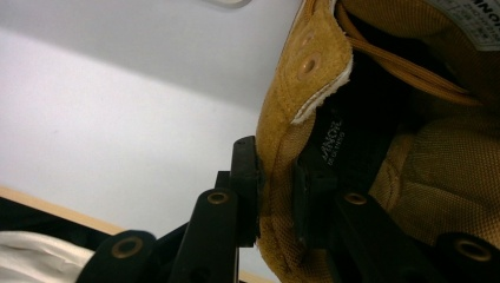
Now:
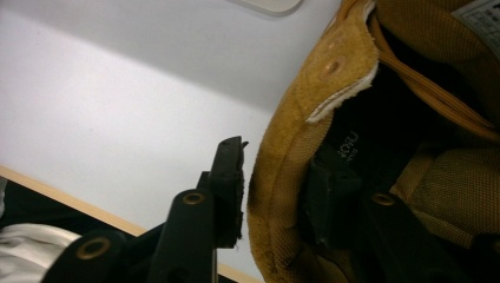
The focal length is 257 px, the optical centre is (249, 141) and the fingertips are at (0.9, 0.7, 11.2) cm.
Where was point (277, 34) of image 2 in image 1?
[236, 26]
